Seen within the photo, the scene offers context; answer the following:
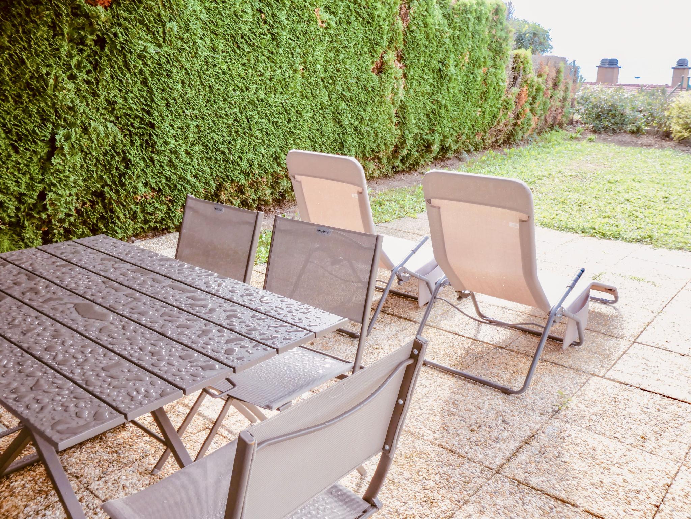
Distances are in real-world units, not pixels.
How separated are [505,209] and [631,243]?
146 inches

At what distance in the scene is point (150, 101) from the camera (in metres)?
5.22

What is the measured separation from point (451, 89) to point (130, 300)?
8629 mm

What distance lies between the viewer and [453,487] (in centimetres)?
237

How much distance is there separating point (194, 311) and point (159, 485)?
65 cm

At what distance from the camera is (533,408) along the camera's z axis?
9.80 ft

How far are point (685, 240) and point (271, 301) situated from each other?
5.47 meters

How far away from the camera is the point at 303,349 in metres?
2.72

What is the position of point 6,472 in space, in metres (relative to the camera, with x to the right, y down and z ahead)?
(-1.42, 0.89, 2.33)

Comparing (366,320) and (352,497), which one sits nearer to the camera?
(352,497)

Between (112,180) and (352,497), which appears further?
(112,180)

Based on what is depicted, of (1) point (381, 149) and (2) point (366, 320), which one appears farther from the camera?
(1) point (381, 149)

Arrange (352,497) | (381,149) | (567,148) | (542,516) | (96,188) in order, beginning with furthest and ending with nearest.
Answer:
(567,148) → (381,149) → (96,188) → (542,516) → (352,497)

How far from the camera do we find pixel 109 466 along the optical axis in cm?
243

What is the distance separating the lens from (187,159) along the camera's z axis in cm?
563

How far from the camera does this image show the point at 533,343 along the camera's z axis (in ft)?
12.5

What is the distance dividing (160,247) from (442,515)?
13.3 ft

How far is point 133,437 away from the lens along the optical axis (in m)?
2.64

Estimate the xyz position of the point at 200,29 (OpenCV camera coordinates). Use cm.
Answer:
(-143, -227, 550)

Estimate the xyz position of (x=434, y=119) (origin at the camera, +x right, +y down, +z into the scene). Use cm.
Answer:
(153, -241, 955)

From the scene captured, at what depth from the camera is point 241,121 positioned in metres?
6.15

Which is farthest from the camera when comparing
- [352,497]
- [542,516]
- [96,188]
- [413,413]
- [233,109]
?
[233,109]

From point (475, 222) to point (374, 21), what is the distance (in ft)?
17.5
